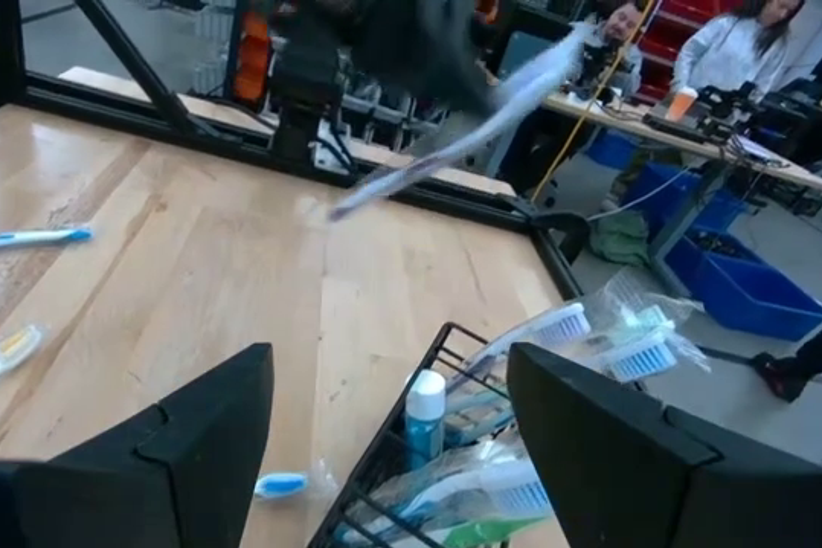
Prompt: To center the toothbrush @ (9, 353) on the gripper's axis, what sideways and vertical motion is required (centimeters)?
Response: 23.3 cm to the left, 10.7 cm down

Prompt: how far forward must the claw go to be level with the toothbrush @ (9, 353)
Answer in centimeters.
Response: approx. 19.1 cm

